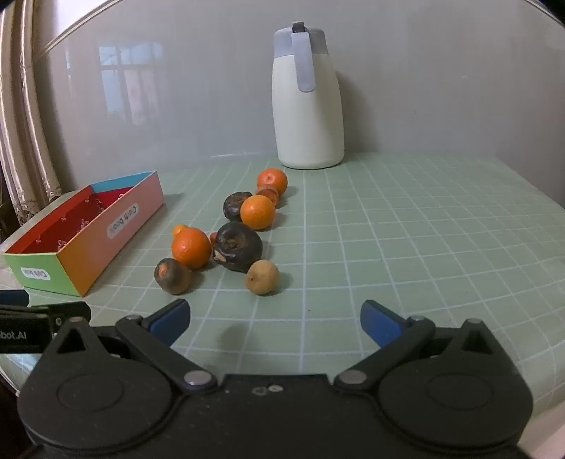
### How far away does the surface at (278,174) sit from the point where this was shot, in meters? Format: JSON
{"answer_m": 0.34}

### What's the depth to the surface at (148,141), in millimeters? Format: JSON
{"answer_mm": 566}

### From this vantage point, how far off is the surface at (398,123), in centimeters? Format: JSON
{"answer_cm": 47}

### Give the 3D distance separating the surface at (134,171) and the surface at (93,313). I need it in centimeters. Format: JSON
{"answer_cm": 54}

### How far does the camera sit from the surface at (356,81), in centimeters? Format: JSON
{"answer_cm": 44}

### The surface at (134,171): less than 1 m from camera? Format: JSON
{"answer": true}

